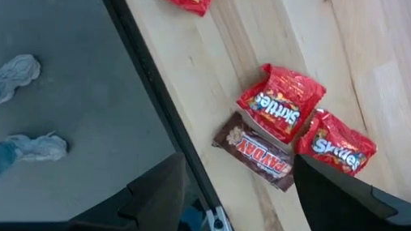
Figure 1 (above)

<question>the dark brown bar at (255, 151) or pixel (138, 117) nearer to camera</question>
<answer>the dark brown bar at (255, 151)</answer>
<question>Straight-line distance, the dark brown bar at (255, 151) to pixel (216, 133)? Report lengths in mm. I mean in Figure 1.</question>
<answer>roughly 49 millimetres</answer>
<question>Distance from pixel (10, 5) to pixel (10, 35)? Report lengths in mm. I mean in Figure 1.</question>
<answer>roughly 111 millimetres</answer>
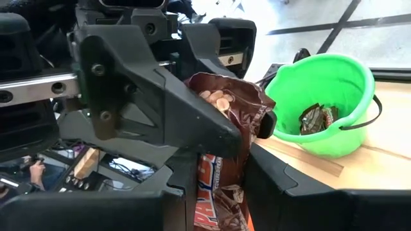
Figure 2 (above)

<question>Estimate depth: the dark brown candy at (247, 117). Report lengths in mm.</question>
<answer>roughly 80 millimetres</answer>
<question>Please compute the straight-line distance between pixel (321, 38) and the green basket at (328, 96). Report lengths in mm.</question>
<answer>roughly 1682 millimetres</answer>
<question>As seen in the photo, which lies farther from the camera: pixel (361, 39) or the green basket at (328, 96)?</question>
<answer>pixel (361, 39)</answer>
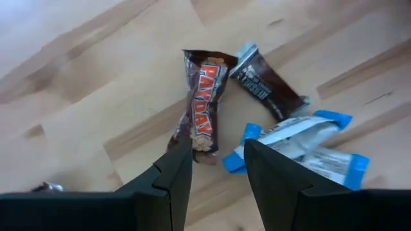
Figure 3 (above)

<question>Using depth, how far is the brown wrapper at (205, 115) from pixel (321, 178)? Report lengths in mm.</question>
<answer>roughly 95 millimetres</answer>
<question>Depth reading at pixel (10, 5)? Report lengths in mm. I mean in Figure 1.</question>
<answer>roughly 1090 millimetres</answer>
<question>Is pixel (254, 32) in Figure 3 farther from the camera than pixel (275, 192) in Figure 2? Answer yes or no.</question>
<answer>yes</answer>
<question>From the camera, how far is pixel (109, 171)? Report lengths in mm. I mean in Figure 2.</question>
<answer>roughly 1420 millimetres</answer>
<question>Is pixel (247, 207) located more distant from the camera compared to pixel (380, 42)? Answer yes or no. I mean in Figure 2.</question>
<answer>no</answer>
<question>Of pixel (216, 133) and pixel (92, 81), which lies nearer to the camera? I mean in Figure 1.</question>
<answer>pixel (216, 133)</answer>
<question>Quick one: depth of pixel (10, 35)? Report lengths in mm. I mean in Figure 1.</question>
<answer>roughly 1110 millimetres</answer>
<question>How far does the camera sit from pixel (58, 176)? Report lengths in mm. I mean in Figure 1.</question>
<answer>roughly 1206 millimetres</answer>
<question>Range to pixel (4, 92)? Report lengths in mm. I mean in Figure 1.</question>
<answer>roughly 1084 millimetres</answer>
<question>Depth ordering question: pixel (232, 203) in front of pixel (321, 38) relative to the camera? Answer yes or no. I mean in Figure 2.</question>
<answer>yes</answer>
